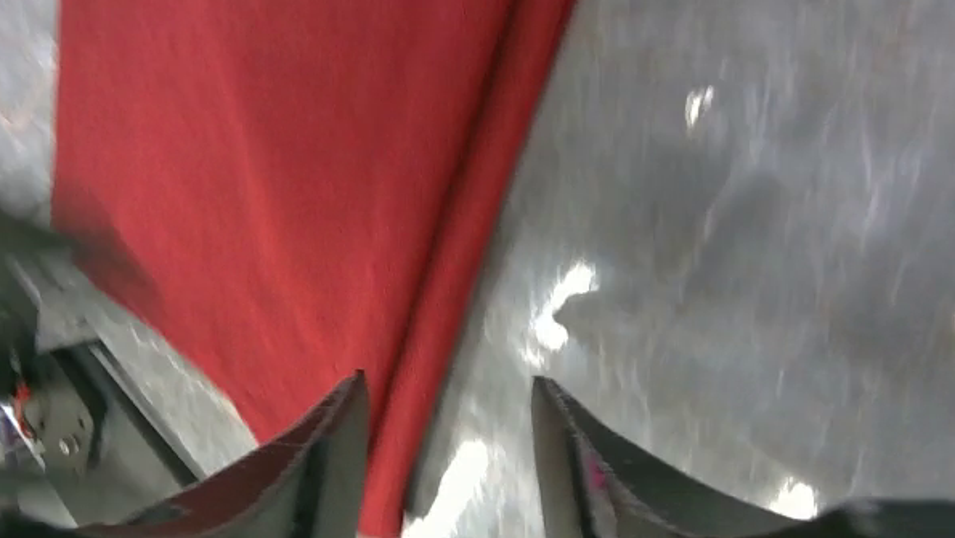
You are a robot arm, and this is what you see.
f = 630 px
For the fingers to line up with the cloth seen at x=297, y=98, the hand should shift fifty-two millimetres to the left.
